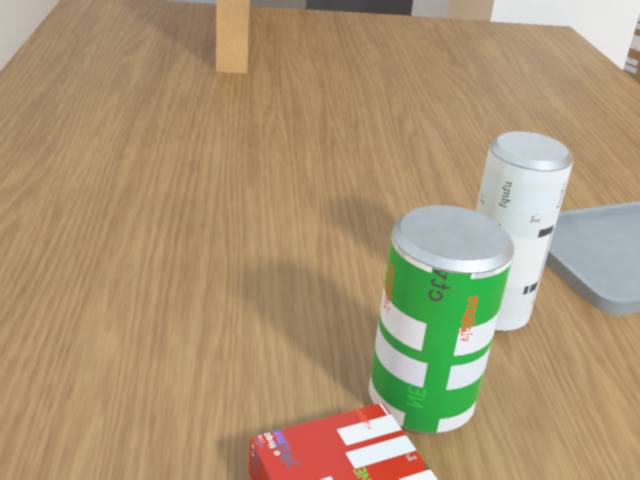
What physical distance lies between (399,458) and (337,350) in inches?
4.88

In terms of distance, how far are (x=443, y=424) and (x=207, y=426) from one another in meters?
0.14

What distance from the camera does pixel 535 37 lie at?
1196 millimetres

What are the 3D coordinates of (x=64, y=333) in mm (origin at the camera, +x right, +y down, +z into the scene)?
(-168, 61, 503)

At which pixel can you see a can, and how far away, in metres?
(524,211), 0.486 metres

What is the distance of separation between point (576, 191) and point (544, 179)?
0.29 meters

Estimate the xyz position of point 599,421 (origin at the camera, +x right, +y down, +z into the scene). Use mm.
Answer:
(173, 112, 473)

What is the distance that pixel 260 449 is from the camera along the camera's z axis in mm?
395

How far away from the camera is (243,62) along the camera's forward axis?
3.104 ft

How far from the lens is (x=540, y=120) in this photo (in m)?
0.90

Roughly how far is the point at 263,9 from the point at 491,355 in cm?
84.4

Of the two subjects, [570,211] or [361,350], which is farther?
[570,211]

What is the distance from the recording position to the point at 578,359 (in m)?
0.52

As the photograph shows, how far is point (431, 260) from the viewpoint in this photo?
0.39m

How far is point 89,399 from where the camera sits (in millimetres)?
454

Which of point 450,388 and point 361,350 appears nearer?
point 450,388

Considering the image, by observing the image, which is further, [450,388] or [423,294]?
[450,388]

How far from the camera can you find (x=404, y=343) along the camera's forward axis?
1.384 feet
